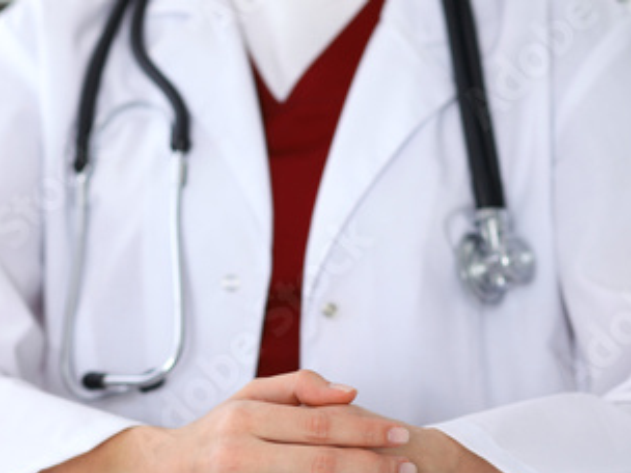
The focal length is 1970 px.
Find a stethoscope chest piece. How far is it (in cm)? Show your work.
Position in the image: (495, 258)
Edge pixels: (490, 210), (497, 303)
Size in pixels = √((497 - 490)² + (303 - 210)²) = 93 px
Physical size ≈ 4.9 cm
Distance from the camera = focal length × physical size / size in pixels = 1970 × 4.9 / 93 = 103.8 cm
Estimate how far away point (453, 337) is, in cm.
105.7
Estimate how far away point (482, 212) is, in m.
1.034
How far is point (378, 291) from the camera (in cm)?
105.0
